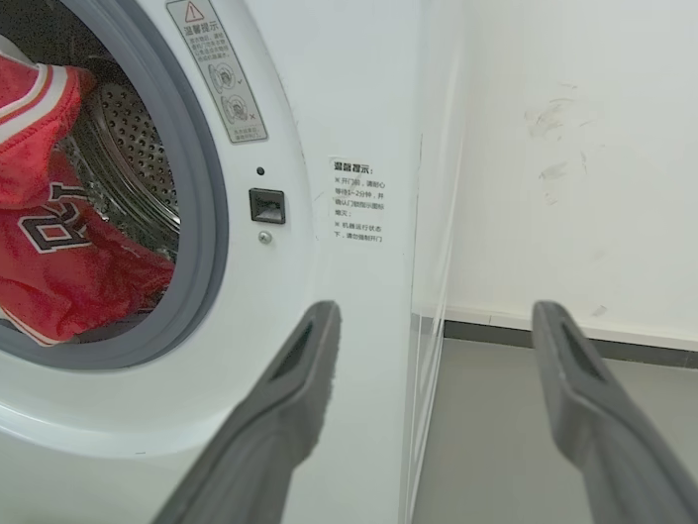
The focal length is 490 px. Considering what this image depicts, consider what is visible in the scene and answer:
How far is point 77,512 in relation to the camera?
526 mm

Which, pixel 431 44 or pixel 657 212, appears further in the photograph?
pixel 657 212

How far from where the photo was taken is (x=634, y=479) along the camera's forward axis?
0.207 ft

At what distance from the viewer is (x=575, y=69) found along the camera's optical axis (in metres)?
0.741

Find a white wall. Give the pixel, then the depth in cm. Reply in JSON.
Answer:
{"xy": [689, 116], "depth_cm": 71.0}

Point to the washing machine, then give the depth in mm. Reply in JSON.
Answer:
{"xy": [352, 84], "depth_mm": 264}

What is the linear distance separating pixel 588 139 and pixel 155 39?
695 millimetres

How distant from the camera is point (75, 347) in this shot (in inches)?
17.41

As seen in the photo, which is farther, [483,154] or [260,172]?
[483,154]

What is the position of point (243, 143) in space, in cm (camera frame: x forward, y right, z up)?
(31.7, -6.3, 7.2)

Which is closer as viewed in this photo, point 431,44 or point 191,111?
point 431,44

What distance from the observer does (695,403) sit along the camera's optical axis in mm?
799

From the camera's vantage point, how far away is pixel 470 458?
0.732 meters

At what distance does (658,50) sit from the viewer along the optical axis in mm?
689

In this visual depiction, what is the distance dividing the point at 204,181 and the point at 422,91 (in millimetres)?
154

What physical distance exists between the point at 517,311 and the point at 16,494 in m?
0.806

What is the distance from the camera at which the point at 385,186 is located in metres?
0.283

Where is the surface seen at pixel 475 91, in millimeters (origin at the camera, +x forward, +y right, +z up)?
(774, 202, 273)

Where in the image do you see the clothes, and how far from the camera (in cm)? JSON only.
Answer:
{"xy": [5, 224], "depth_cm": 35.1}

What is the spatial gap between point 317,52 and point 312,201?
0.081m
